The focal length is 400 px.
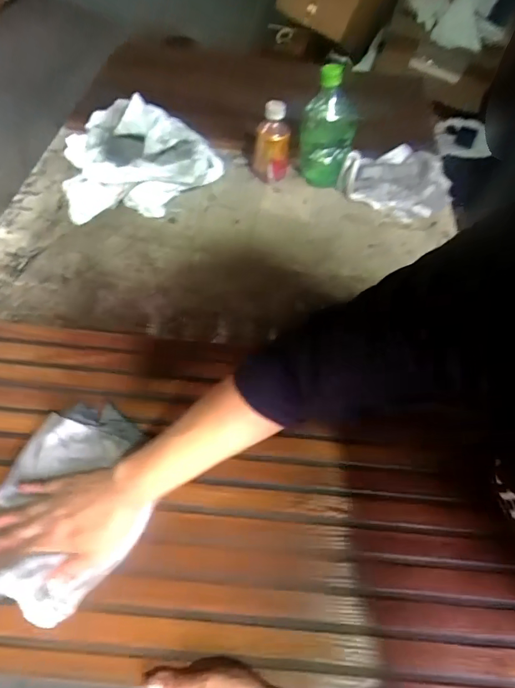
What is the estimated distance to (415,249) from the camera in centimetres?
72.2

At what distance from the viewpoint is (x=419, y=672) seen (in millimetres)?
379

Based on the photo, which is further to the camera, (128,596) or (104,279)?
(104,279)

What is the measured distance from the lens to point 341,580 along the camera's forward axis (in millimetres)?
417

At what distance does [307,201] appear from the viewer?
771 mm

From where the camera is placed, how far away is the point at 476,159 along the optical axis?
1.958 metres

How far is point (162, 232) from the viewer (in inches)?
27.35

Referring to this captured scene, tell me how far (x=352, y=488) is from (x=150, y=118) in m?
0.736

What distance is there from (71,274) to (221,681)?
1.814 feet

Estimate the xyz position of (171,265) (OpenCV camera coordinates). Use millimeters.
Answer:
(-139, -127, 652)

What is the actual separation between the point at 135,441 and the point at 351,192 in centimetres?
60.8

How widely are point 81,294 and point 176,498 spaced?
13.44 inches

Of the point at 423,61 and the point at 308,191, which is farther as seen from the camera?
the point at 423,61

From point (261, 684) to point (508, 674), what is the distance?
236 mm

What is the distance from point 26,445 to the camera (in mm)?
452

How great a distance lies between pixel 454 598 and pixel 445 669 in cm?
6.2

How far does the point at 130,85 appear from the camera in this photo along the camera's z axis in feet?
3.535

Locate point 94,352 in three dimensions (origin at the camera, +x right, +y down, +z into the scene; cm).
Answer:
(-21.9, 1.2, 53.9)

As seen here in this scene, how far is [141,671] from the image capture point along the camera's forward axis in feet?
1.209

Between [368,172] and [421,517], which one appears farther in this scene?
[368,172]

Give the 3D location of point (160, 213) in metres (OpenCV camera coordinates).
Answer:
(-0.171, -0.231, 0.711)

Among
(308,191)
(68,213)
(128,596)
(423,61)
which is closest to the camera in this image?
(128,596)

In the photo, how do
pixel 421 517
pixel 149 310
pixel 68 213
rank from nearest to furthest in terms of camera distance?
pixel 421 517 → pixel 149 310 → pixel 68 213
